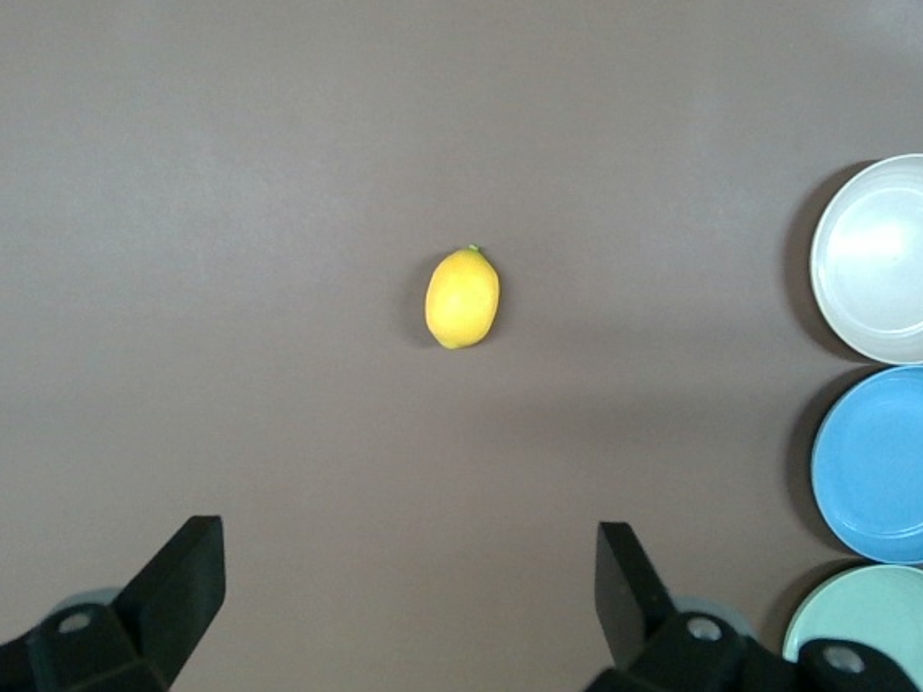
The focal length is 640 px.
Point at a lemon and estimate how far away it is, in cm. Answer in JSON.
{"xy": [459, 297], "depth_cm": 53.5}
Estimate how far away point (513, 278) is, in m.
0.597
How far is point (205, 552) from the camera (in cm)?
13.8
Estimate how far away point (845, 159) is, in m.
0.604
